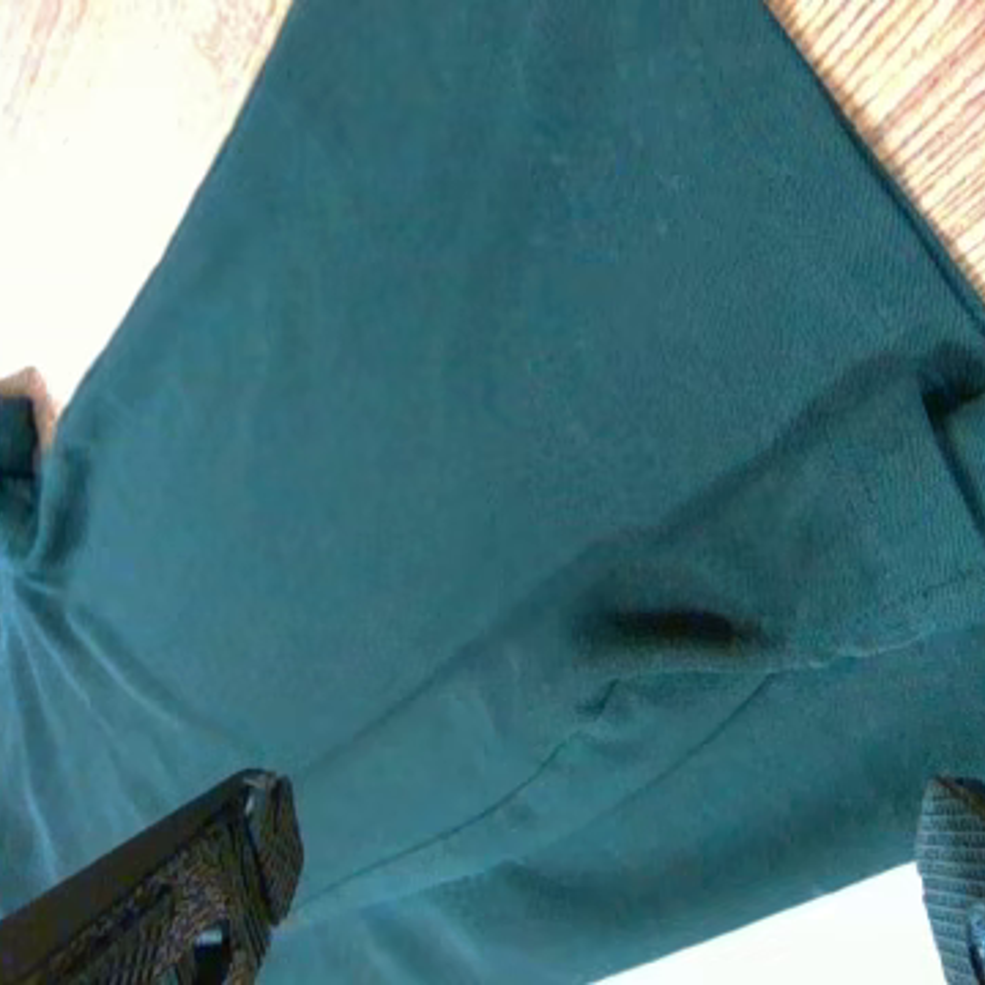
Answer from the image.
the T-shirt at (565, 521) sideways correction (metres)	left by 0.013
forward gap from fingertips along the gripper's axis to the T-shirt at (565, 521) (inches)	6.0
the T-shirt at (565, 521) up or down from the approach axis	down
